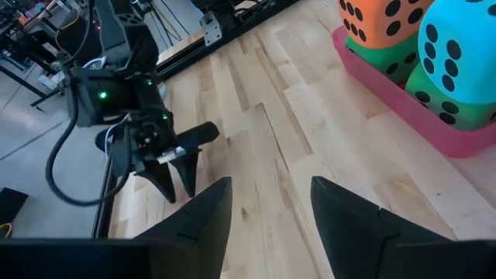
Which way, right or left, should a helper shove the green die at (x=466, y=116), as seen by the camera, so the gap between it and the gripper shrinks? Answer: left
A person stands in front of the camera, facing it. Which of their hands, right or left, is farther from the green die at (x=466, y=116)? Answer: right
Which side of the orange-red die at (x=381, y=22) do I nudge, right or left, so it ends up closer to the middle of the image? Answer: right
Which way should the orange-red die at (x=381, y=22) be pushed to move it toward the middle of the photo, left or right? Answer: left
